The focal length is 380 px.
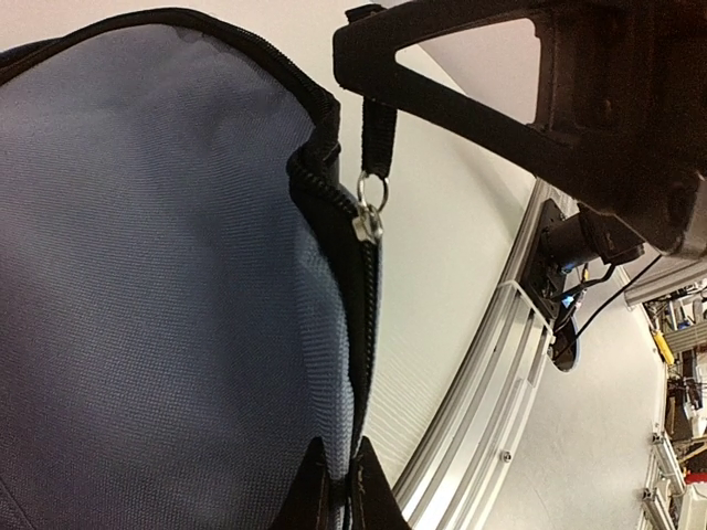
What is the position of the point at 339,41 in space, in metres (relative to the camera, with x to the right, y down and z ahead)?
(-0.001, -0.055, 0.085)

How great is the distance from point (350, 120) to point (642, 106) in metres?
0.319

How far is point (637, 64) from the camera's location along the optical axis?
0.059 metres

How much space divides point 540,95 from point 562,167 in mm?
30

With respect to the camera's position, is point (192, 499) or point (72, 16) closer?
point (192, 499)

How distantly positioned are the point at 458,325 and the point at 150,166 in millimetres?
286

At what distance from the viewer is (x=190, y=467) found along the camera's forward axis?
10.5 centimetres

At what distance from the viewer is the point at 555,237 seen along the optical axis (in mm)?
421

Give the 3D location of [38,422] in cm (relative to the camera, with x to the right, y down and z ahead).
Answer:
(-11.1, 5.9, 9.5)

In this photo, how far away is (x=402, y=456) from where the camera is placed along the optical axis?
25.5cm

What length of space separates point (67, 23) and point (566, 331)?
0.646 m

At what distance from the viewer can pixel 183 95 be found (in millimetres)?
146

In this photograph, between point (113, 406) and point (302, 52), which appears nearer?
point (113, 406)

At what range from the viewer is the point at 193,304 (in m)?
0.129

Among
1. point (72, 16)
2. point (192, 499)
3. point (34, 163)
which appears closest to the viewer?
point (192, 499)

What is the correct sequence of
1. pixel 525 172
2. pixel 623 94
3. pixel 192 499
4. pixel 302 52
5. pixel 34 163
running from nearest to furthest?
pixel 623 94 → pixel 192 499 → pixel 34 163 → pixel 302 52 → pixel 525 172

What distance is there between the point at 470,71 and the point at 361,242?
55.7cm

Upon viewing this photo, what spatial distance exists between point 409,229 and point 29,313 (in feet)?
0.993

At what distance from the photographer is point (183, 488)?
0.103m

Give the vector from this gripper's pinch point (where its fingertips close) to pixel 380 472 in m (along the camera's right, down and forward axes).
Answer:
(0.008, -0.005, -0.020)

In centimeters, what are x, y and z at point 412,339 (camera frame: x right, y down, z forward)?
(5.6, 6.7, 30.0)

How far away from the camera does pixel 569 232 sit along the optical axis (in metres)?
0.403

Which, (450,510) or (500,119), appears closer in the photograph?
(500,119)

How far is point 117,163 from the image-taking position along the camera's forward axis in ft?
0.457

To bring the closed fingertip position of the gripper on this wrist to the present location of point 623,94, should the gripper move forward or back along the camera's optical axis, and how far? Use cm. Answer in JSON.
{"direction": "back", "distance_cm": 3.0}

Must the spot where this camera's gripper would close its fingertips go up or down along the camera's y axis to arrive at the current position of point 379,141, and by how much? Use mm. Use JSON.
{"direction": "up", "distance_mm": 86}

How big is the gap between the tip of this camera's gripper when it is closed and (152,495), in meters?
0.071
